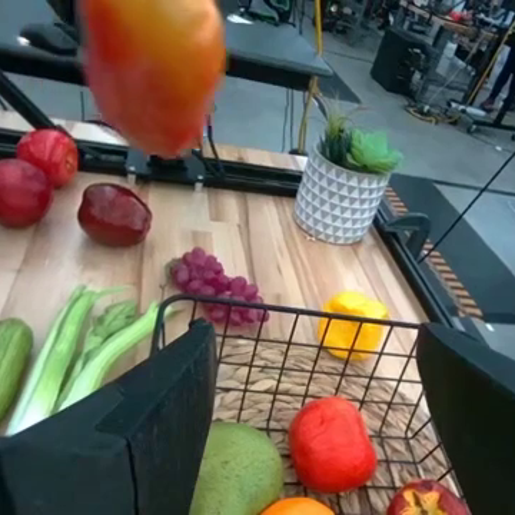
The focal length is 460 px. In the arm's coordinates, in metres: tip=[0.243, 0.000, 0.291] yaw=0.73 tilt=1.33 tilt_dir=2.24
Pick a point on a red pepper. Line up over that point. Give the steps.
Red pepper: pixel (329, 442)
Going straight down, the gripper lands: below the picture
Gap right in the picture ~ 0.086 m
Gap up in the picture ~ 0.138 m
Picture right, in the arm's axes = (cos(yaw), sin(yaw)) = (cos(0.73), sin(0.73)) = (0.745, 0.667)
Picture up, in the arm's axes = (-sin(yaw), cos(yaw)) = (-0.667, 0.745)
Move = gap right * picture right + gap up * picture up = 0.086 * (0.745, 0.667) + 0.138 * (-0.667, 0.745) = (-0.028, 0.160) m
Target = tip + move = (0.243, 0.000) + (-0.028, 0.160) = (0.215, 0.160) m
Distance to move = sqrt((-0.028)**2 + 0.160**2) = 0.162 m
Lined up before the move (within 0.02 m)? 0.162 >= 0.02, so no
